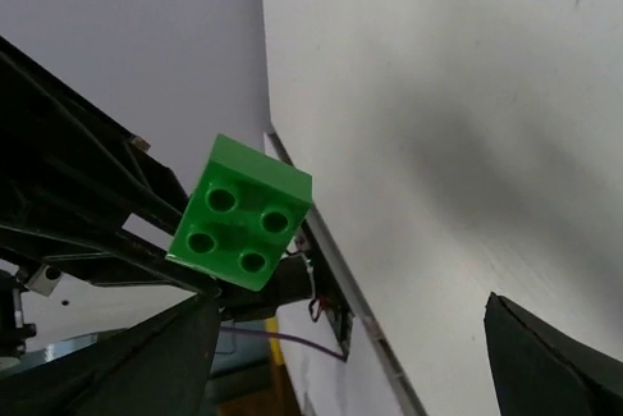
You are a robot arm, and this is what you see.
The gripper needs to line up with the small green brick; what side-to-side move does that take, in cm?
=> Left by 2.9 cm
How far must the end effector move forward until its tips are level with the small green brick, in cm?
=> Around 1.7 cm
